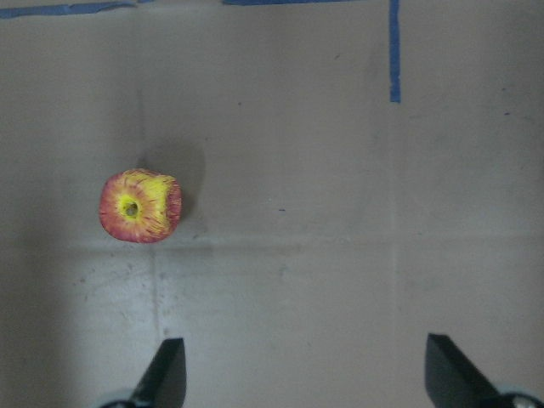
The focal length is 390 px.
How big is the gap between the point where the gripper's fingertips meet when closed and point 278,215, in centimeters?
23.9

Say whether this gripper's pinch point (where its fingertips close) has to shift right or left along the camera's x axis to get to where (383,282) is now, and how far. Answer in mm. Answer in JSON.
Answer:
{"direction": "right", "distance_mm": 100}

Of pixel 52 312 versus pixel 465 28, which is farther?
pixel 52 312

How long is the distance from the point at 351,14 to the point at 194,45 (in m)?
0.15

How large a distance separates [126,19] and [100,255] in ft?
0.77

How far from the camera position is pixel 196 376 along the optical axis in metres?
0.41

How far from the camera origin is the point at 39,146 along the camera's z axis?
1.292 feet

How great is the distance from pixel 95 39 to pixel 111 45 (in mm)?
17

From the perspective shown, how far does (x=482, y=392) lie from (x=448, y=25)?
360mm

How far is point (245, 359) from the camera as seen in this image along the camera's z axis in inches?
16.16

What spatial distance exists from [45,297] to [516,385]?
1.632ft

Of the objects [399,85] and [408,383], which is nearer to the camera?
[399,85]

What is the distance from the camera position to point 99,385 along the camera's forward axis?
417mm

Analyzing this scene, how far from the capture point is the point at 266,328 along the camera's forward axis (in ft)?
1.33

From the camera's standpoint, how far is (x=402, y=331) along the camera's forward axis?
40.3cm

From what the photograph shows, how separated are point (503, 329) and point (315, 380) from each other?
199 millimetres

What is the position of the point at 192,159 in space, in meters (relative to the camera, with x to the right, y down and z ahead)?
(-0.080, -0.046, 0.391)

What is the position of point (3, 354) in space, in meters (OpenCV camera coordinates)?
(-0.287, 0.159, 0.417)

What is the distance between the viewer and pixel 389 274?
15.65 inches

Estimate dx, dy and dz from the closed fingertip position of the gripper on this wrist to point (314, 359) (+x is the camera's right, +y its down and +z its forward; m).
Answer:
(0.031, 0.102, 0.248)

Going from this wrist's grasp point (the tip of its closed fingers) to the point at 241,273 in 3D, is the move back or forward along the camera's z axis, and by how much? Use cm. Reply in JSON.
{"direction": "forward", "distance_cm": 24.1}

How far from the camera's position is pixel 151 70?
0.38 meters

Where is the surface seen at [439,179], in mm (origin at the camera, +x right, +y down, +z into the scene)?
(163, -25, 386)

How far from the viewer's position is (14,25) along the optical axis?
38.1 centimetres
